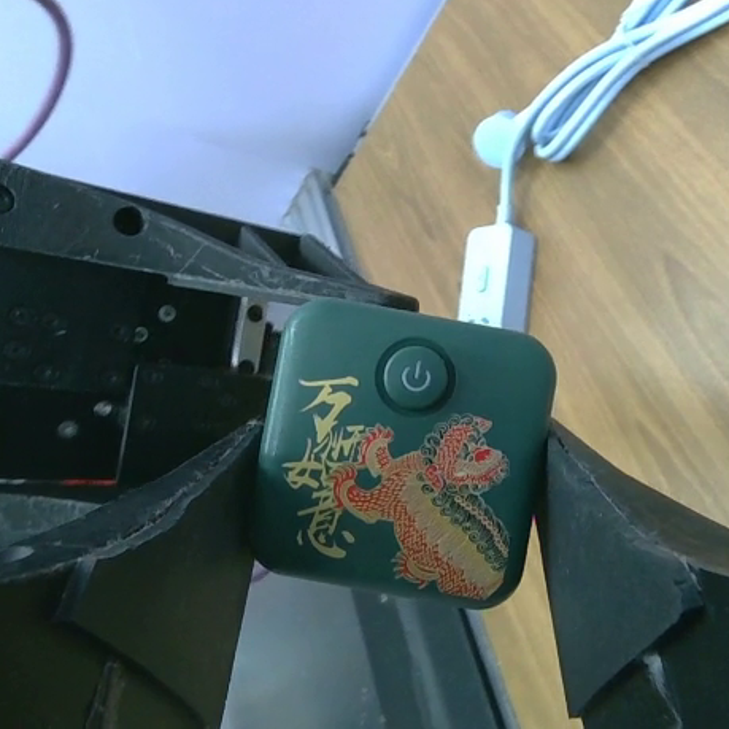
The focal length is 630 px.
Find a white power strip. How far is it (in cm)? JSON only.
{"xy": [502, 248], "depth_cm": 42.6}
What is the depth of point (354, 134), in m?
0.71
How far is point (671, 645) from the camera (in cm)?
6.6
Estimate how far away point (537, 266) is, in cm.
43.2
